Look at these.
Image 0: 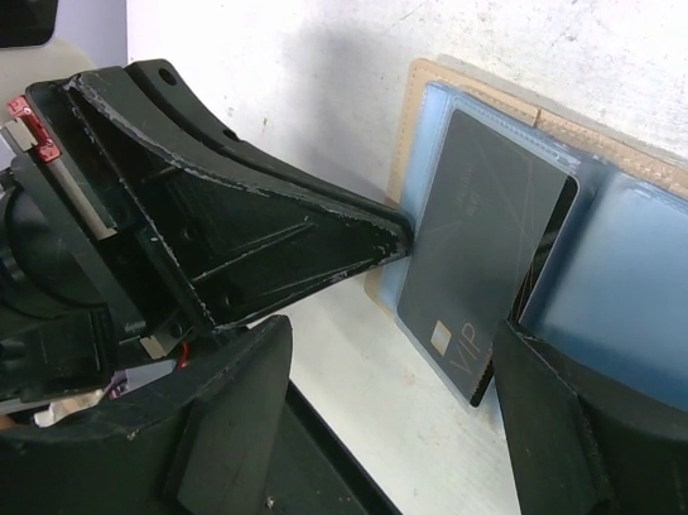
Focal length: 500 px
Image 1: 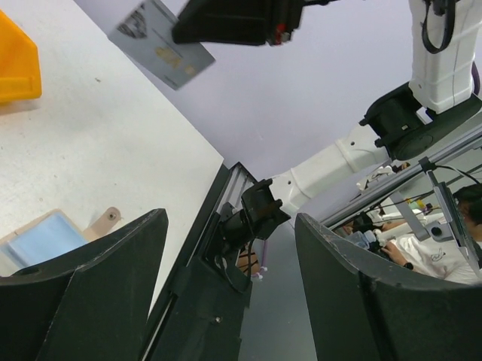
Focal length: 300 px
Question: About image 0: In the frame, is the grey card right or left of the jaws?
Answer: right

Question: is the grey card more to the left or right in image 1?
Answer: left

